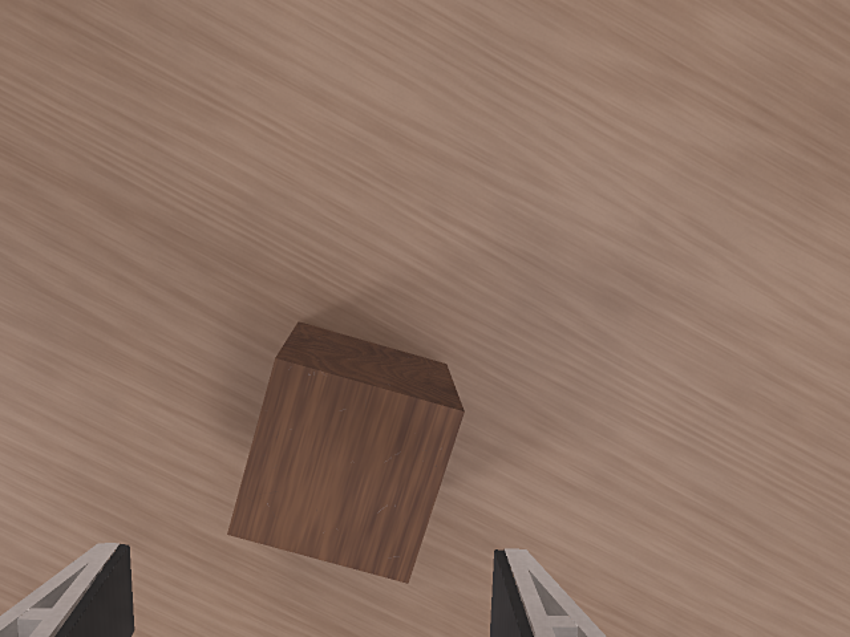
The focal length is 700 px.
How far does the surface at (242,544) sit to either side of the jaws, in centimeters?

left: 3.1 cm

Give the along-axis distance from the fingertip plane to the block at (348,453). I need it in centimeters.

4.9 cm

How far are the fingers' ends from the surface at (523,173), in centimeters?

12.9 cm

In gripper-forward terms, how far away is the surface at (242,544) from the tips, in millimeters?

94 mm

